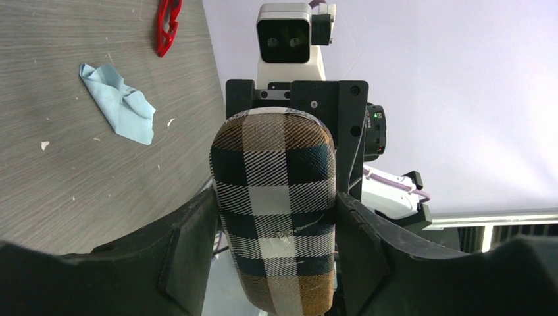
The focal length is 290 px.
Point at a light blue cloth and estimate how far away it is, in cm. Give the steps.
Position in the image: (128, 111)
Opposite edges: (93, 68), (151, 141)
Size in the image = √((151 − 93)² + (141 − 68)²) = 93 px
Real size ≈ 13.3 cm
Depth = focal length × real size / size in the image = 290 × 13.3 / 93 = 41.5 cm
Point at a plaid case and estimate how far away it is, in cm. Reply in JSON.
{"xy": [272, 156], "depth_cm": 12.1}
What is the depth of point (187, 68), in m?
0.58
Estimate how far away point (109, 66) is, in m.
0.35
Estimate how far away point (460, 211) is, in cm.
83.3
